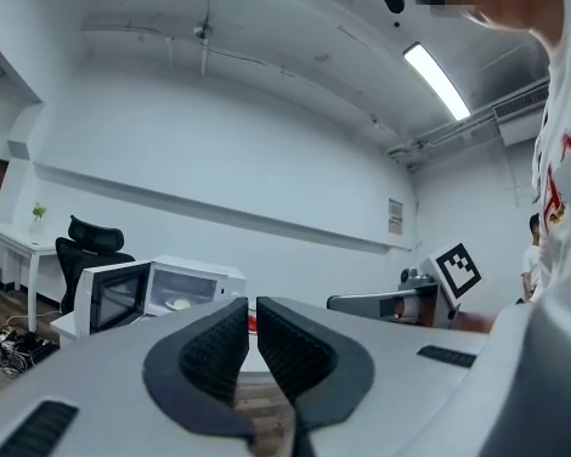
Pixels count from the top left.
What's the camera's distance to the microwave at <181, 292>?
Roughly 71 cm
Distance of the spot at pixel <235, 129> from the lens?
Roughly 180 cm
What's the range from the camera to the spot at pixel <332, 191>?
Roughly 233 cm
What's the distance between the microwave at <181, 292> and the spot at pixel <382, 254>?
Roughly 296 cm
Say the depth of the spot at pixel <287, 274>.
Roughly 214 cm
